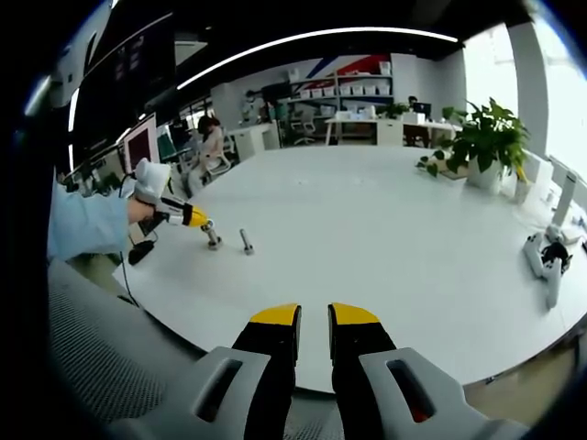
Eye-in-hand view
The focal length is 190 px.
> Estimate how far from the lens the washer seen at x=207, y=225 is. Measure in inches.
15.5
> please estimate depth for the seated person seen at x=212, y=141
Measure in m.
2.073
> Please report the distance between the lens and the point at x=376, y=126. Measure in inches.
109.6
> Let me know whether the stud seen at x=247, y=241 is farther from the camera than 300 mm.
Yes.
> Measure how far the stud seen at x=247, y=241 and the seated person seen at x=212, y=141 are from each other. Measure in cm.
223.0
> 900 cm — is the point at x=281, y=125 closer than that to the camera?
Yes.
